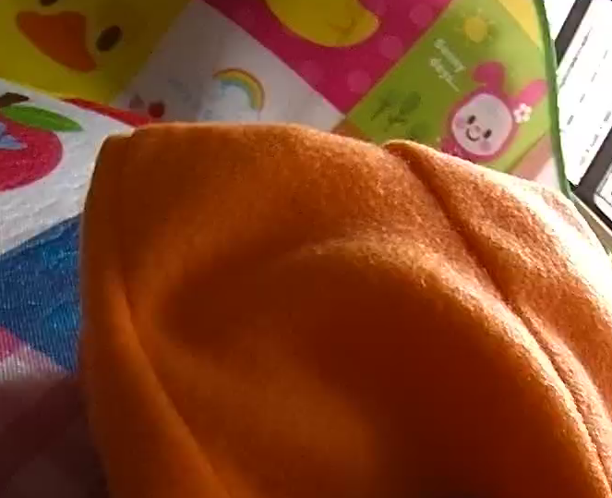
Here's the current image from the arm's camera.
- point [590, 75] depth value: 124.0 in
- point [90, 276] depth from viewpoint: 5.6 in
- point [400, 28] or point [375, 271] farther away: point [400, 28]
